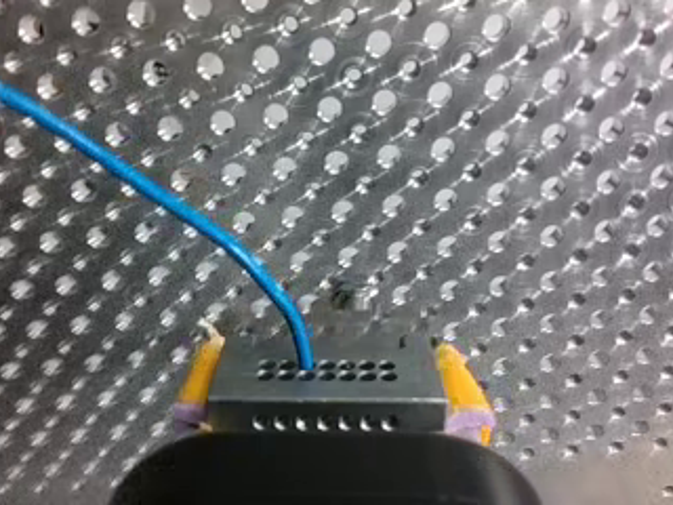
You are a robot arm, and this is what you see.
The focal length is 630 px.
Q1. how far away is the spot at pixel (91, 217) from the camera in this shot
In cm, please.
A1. 25.4 centimetres, roughly.

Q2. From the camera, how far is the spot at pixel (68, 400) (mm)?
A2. Maybe 292 millimetres.

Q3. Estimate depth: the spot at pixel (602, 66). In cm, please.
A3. It's 22.9 centimetres away.

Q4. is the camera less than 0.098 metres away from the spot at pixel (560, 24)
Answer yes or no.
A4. No

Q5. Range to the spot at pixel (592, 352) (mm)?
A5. Approximately 278 millimetres.

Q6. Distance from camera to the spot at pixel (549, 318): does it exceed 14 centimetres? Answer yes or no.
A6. Yes

